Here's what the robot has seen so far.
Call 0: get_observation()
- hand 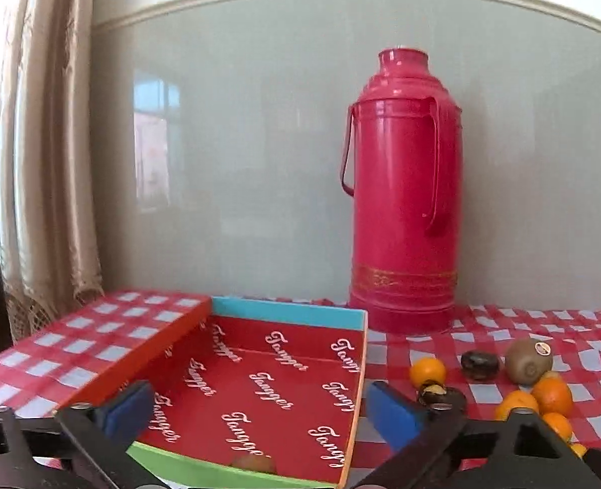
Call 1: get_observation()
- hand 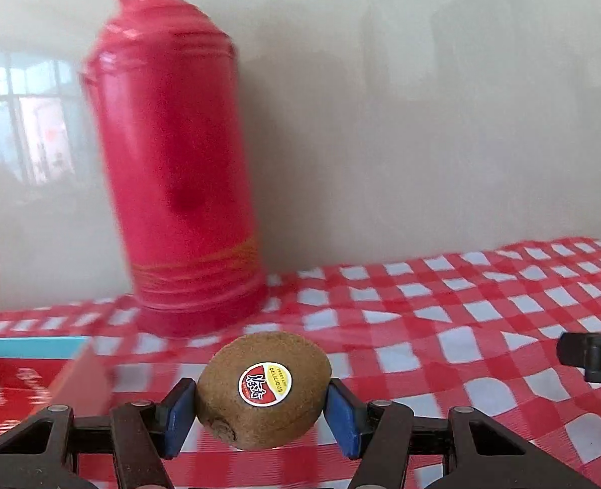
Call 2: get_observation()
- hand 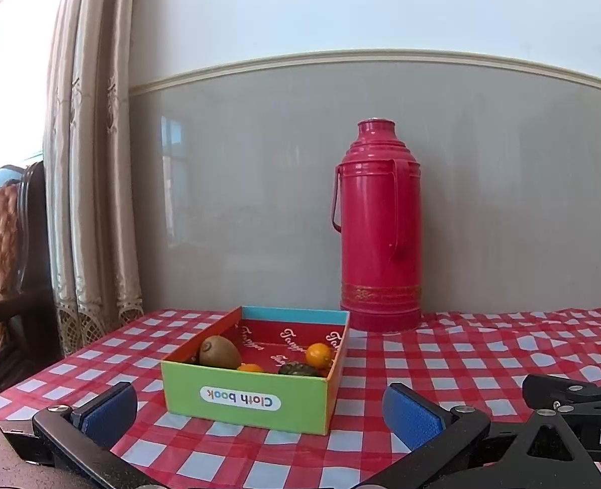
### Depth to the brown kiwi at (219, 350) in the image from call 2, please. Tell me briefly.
Around 0.401 metres.

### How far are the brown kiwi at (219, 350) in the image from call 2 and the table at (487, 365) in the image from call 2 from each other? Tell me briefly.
Just about 0.351 metres.

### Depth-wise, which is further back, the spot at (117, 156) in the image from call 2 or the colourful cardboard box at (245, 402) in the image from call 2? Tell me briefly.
Looks like the spot at (117, 156) in the image from call 2.

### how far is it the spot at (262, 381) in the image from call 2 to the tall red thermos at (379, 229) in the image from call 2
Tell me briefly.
Around 0.359 metres.

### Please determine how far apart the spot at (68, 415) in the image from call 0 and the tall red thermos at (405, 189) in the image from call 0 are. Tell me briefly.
Roughly 0.399 metres.

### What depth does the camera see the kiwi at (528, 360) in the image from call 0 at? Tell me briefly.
About 0.299 metres from the camera.

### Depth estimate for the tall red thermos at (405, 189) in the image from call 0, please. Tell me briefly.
Roughly 0.416 metres.

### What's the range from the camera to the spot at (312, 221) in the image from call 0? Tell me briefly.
0.595 metres, roughly.

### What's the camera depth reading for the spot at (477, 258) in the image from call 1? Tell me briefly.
Its depth is about 0.457 metres.

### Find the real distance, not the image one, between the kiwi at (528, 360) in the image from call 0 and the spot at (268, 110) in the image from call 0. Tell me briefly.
roughly 0.506 metres

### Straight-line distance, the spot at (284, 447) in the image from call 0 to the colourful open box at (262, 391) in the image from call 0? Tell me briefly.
~0.079 metres

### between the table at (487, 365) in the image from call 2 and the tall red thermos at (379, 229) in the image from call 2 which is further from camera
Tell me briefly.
The tall red thermos is further away.

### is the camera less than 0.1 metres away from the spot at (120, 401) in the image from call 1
no

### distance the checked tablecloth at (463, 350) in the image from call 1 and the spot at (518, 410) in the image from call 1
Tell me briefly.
Somewhere around 0.077 metres.

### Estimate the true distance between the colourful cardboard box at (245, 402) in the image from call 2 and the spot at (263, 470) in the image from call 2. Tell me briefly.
0.073 metres

